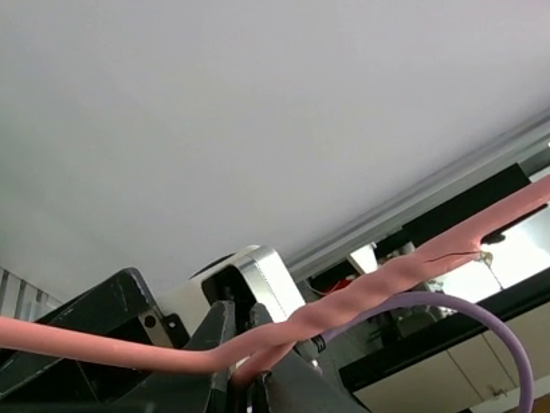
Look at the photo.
camera depth of the spot at (x=451, y=79) (m): 0.67
the spot at (x=333, y=36) z distance from camera (m): 0.60
camera range gap the spot at (x=327, y=207) over the spot at (x=12, y=103) (m): 0.20
distance from camera to the spot at (x=463, y=23) (m): 0.63
sensor-to-spot at (x=71, y=233) distance (m): 0.70
distance from camera to the spot at (x=419, y=65) (m): 0.65
measured distance the spot at (x=463, y=23) to the spot at (x=12, y=103) (m): 0.51
